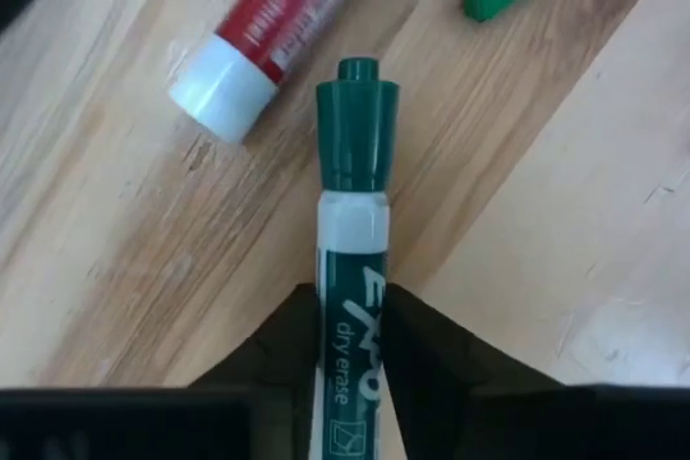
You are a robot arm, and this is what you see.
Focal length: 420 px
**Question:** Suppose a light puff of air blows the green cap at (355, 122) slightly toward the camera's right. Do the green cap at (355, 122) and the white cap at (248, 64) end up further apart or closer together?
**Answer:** Further apart.

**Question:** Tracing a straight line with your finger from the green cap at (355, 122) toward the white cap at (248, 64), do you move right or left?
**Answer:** Left.

